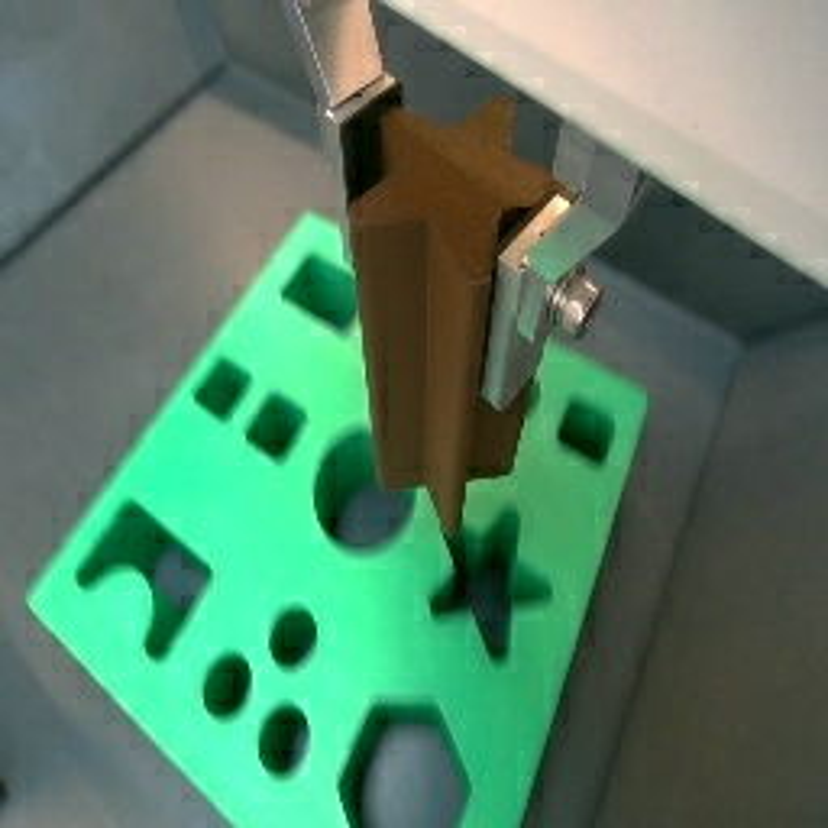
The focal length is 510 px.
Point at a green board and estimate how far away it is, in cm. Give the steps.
Location: (292, 635)
Endpoints: (138, 447), (564, 673)
Size in pixels = sqrt((564 - 138)^2 + (673 - 447)^2) = 482 px
Physical size ≈ 22.9 cm
Distance from the camera = focal length * physical size / size in pixels = 510 * 22.9 / 482 = 24.2 cm
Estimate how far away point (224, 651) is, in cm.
22.4
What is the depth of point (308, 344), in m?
0.293
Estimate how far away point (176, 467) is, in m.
0.264
